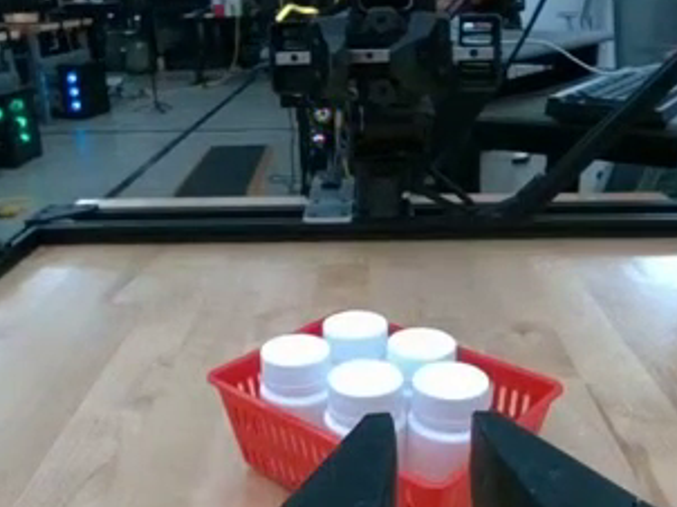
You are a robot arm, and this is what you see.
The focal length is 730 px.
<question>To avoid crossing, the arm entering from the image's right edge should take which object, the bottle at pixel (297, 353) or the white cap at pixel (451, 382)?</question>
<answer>the white cap</answer>
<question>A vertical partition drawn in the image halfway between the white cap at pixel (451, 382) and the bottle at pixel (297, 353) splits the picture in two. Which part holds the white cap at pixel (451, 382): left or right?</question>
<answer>right</answer>
